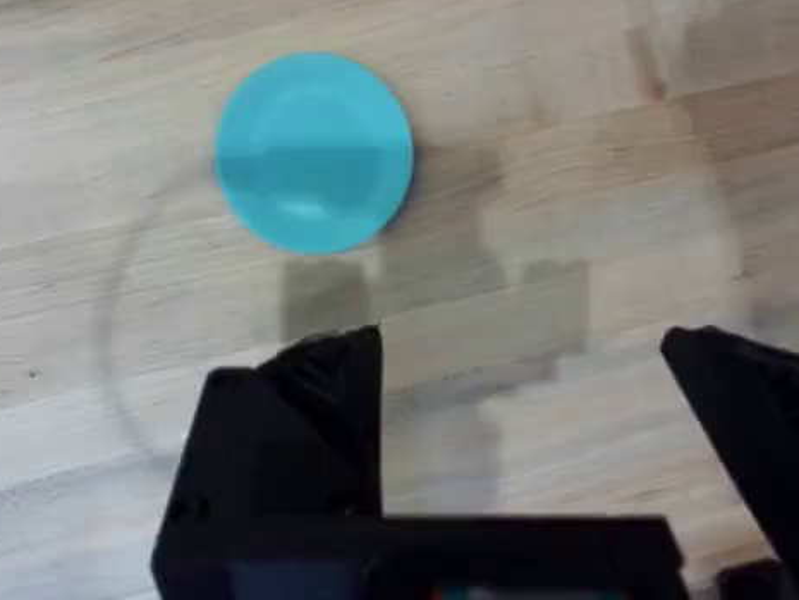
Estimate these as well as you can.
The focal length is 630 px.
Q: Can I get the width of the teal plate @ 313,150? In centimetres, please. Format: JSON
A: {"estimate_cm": 11.6}
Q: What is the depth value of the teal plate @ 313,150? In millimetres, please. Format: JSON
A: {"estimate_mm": 371}
